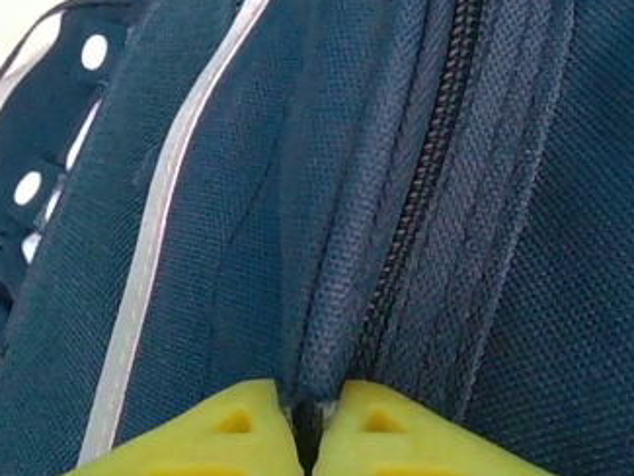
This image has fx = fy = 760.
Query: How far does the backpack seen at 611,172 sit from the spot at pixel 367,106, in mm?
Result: 32 millimeters.
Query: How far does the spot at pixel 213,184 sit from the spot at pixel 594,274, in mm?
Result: 58 millimeters.
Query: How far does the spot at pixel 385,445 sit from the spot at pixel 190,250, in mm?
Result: 54 millimeters.
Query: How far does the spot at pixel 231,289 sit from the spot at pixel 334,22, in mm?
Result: 41 millimeters.
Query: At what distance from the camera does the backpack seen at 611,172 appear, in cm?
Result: 9.6 centimeters.
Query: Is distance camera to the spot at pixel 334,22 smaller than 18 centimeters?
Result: Yes.
